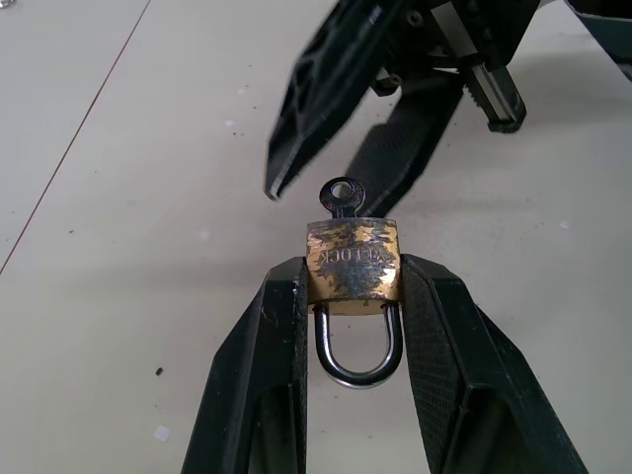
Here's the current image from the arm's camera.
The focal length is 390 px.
How far would I have to move to get from the brass padlock at (353, 261) to the spot at (154, 23) in a straight line? Answer in mm. Use a full sentence.
The Euclidean distance from the brass padlock at (353, 261) to the spot at (154, 23) measures 329mm.
Okay, the key versus the spot at (282, 346): which one's closer to the camera? Use a full sentence.
The nearer to the camera, of the key and the spot at (282, 346), is the spot at (282, 346).
Next: the spot at (328, 274) or the spot at (499, 97), which is closer to the camera? Use a full sentence.
Comparing the spot at (328, 274) with the spot at (499, 97), the nearer to the camera is the spot at (328, 274).
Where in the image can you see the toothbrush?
The camera can't see the toothbrush from here.
Say the depth of the spot at (292, 357). Answer in mm. Use a full sentence.
The estimated depth of the spot at (292, 357) from the camera is 64mm.
